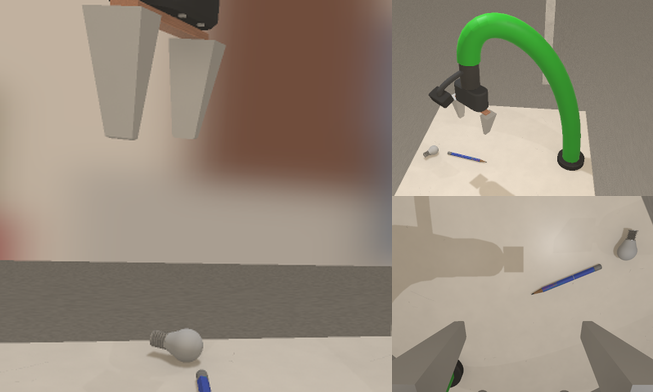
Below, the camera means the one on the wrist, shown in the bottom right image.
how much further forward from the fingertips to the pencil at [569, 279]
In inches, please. 8.2 inches
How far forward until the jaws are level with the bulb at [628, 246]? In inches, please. 7.6 inches
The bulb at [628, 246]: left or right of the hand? right
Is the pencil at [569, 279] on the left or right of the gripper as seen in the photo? right
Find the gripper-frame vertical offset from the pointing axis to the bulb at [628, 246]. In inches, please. up by 1.6 inches
